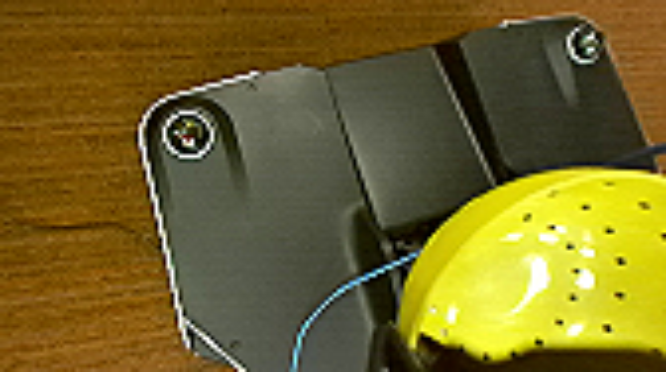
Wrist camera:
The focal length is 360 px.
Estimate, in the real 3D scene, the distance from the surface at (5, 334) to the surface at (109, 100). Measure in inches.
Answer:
about 16 in
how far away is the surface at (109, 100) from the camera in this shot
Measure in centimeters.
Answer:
about 65 cm
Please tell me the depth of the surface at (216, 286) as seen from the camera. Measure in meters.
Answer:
about 0.39 m
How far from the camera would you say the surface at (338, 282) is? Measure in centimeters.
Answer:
about 40 cm
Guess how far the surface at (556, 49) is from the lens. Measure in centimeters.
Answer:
about 51 cm
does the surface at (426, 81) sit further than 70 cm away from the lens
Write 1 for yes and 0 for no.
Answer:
0
